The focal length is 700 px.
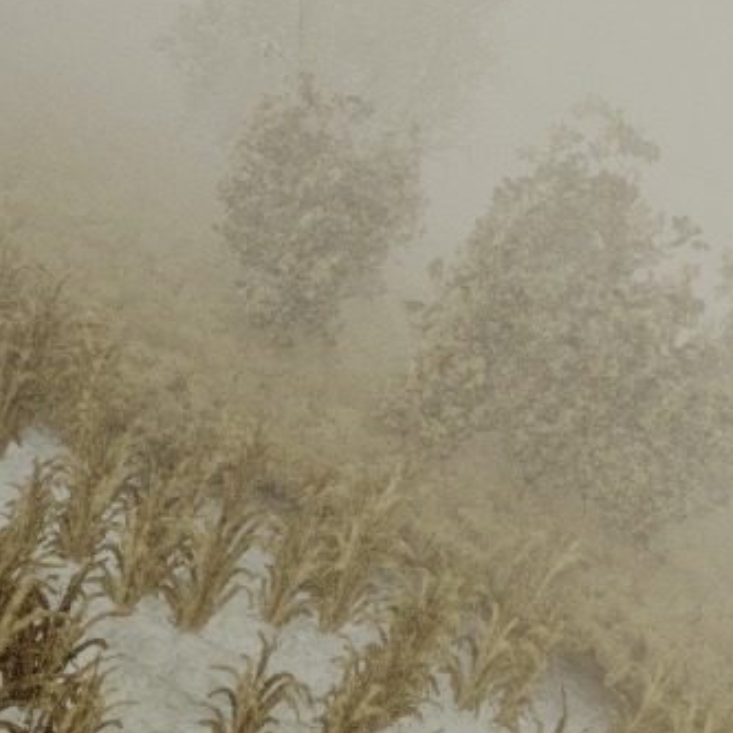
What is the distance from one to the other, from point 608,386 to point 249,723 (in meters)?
7.22

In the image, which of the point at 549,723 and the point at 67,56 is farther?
the point at 67,56

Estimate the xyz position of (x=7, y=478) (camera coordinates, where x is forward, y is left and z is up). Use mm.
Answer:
(8678, 3885, -1279)

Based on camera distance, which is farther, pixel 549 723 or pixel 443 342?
pixel 443 342

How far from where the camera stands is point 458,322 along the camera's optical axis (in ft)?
39.3

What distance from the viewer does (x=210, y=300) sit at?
1572 cm

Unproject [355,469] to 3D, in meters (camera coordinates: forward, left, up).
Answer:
(7.96, 0.07, -1.17)

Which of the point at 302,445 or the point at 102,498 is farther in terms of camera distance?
the point at 302,445

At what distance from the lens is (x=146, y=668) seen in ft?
22.9

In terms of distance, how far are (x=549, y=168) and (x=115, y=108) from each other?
1021 inches

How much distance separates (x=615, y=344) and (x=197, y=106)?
25262mm

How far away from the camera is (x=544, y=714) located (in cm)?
789

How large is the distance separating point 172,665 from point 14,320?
3905mm

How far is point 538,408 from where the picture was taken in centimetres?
1250

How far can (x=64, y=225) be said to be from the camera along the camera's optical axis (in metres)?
16.1

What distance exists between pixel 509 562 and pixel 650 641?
2.23 m

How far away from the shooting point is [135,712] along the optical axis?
258 inches

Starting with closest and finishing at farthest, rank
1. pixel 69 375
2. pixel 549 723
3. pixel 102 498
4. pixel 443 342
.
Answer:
pixel 102 498 → pixel 549 723 → pixel 69 375 → pixel 443 342

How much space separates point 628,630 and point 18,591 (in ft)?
25.8

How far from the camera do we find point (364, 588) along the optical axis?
7557mm

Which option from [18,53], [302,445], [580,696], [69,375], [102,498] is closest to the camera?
[102,498]

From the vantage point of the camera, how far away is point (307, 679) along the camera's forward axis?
24.3 ft

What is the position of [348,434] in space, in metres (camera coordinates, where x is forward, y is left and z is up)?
(11.69, 0.21, -1.13)
